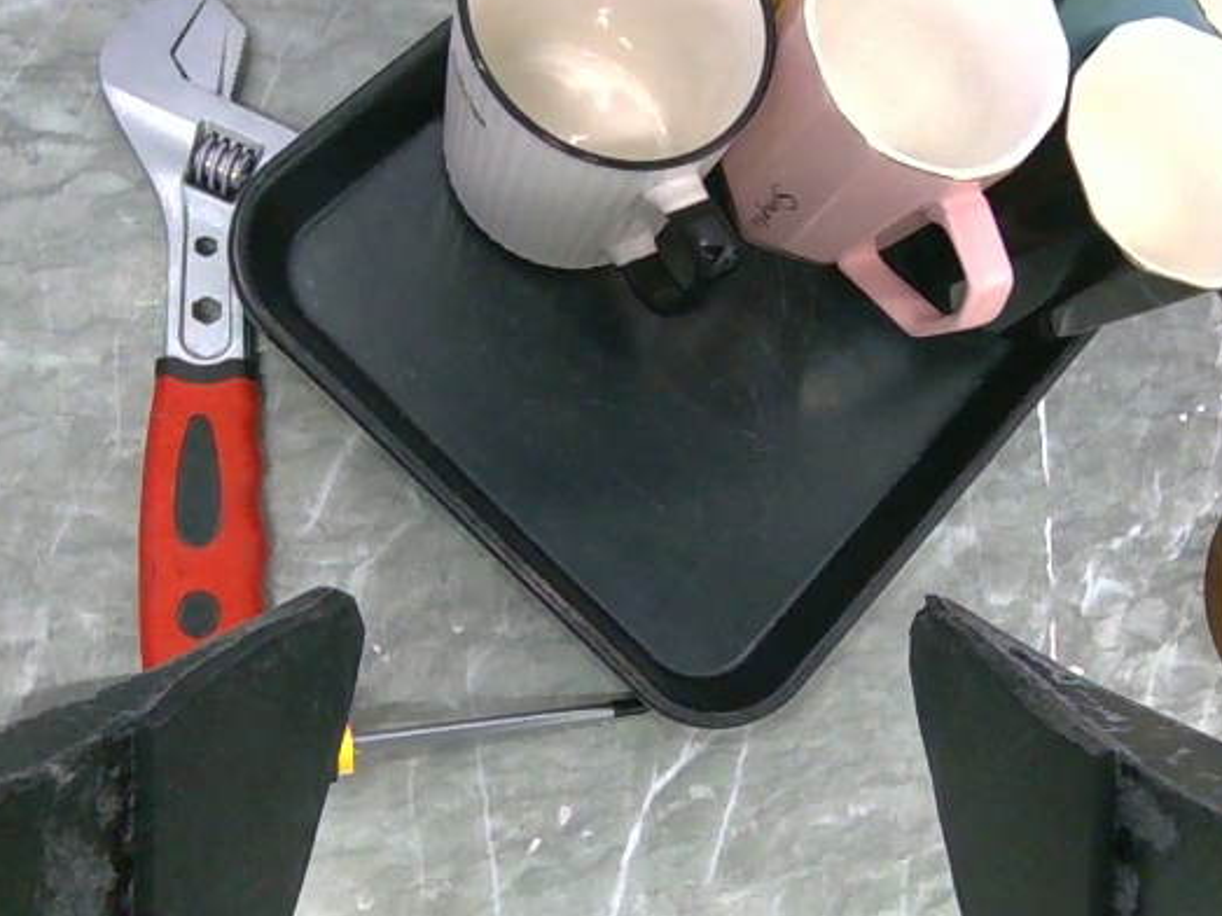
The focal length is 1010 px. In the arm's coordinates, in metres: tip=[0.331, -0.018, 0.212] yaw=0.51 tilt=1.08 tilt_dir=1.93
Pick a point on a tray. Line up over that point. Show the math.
Tray: at (704, 468)
Going straight down, the gripper lands at: (492, 643)
Offset right in the image: about 0.073 m
Offset up in the image: about 0.062 m
Image right, in the arm's axes = (cos(yaw), sin(yaw)) = (cos(0.51), sin(0.51)) = (0.873, 0.488)
Image up, in the arm's axes = (-sin(yaw), cos(yaw)) = (-0.488, 0.873)
Move = offset right * image right + offset up * image up = 0.073 * (0.873, 0.488) + 0.062 * (-0.488, 0.873) = (0.033, 0.090) m
Target = tip + move = (0.331, -0.018) + (0.033, 0.090) = (0.364, 0.072) m
Length of the move = sqrt(0.033^2 + 0.090^2) = 0.096 m
Lined up to begin with (within 0.02 m)? 0.096 >= 0.02, so no
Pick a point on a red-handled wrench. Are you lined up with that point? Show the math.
Red-handled wrench: at (174, 52)
Going straight down, the gripper lands at: (492, 643)
Offset right in the image: about -0.111 m
Offset up in the image: about 0.185 m
Image right, in the arm's axes = (cos(yaw), sin(yaw)) = (cos(0.51), sin(0.51)) = (0.873, 0.488)
Image up, in the arm's axes = (-sin(yaw), cos(yaw)) = (-0.488, 0.873)
Move = offset right * image right + offset up * image up = -0.111 * (0.873, 0.488) + 0.185 * (-0.488, 0.873) = (-0.187, 0.107) m
Target = tip + move = (0.331, -0.018) + (-0.187, 0.107) = (0.144, 0.089) m
Length of the move = sqrt((-0.187)^2 + 0.107^2) = 0.215 m
Lined up (within 0.02 m)? 0.215 >= 0.02, so no
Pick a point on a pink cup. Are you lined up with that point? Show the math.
Pink cup: at (910, 110)
Going straight down, the gripper lands at: (492, 643)
Offset right in the image: about 0.103 m
Offset up in the image: about 0.151 m
Image right, in the arm's axes = (cos(yaw), sin(yaw)) = (cos(0.51), sin(0.51)) = (0.873, 0.488)
Image up, in the arm's axes = (-sin(yaw), cos(yaw)) = (-0.488, 0.873)
Move = offset right * image right + offset up * image up = 0.103 * (0.873, 0.488) + 0.151 * (-0.488, 0.873) = (0.016, 0.182) m
Target = tip + move = (0.331, -0.018) + (0.016, 0.182) = (0.347, 0.164) m
Length of the move = sqrt(0.016^2 + 0.182^2) = 0.183 m
Lined up (within 0.02 m)? 0.183 >= 0.02, so no
